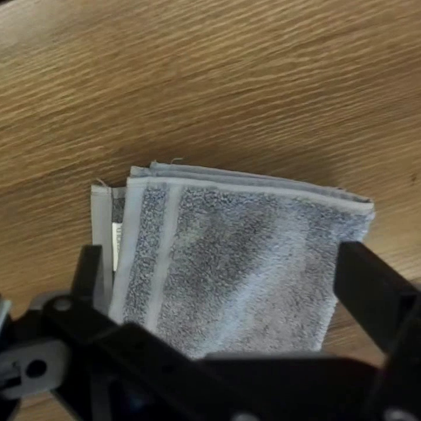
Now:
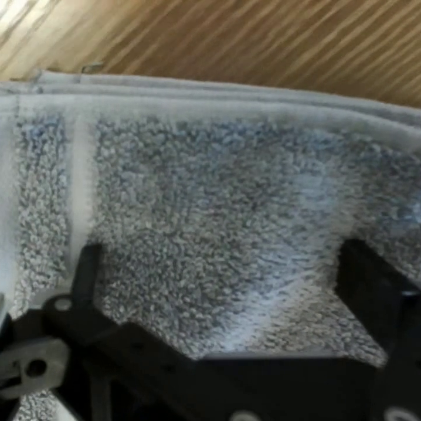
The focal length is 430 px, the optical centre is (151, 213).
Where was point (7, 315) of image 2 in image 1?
on the gripper
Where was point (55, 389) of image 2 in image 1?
on the gripper
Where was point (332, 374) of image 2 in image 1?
on the gripper
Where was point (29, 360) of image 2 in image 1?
on the gripper
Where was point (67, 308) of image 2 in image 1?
on the gripper
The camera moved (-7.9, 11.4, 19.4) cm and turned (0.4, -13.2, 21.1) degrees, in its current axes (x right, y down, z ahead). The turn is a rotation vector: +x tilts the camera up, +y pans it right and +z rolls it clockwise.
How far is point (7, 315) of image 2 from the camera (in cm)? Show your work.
Match in image 1: it moves with the camera, so can't triangulate
Estimated depth ≈ 10.9 cm
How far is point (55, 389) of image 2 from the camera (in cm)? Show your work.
Match in image 1: it moves with the camera, so can't triangulate
Estimated depth ≈ 11.4 cm
